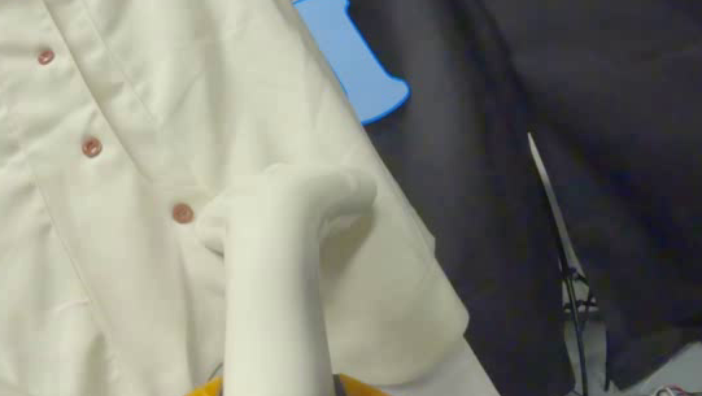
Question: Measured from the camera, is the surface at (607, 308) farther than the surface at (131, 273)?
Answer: yes

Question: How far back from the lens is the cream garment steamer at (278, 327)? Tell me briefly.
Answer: From the lens, the cream garment steamer at (278, 327) is about 12.6 centimeters away.

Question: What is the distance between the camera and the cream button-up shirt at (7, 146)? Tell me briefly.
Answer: Along the camera's viewing axis, the cream button-up shirt at (7, 146) is 21.6 centimeters out.

